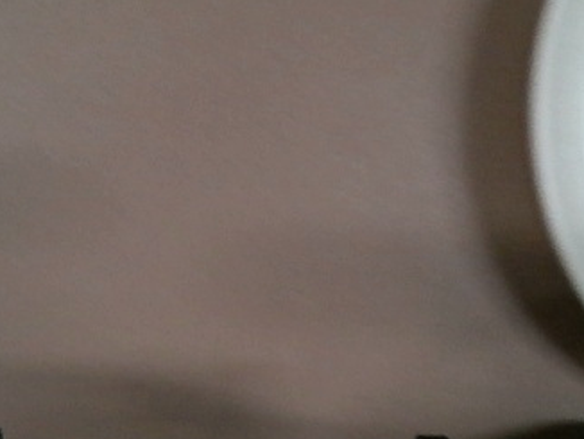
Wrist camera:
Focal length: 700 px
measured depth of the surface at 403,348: 226 millimetres
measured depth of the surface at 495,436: 233 millimetres
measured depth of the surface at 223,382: 218 millimetres
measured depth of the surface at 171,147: 212 millimetres
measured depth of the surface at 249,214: 217 millimetres
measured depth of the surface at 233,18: 213 millimetres
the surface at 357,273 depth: 223 millimetres
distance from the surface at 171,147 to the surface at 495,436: 141 millimetres
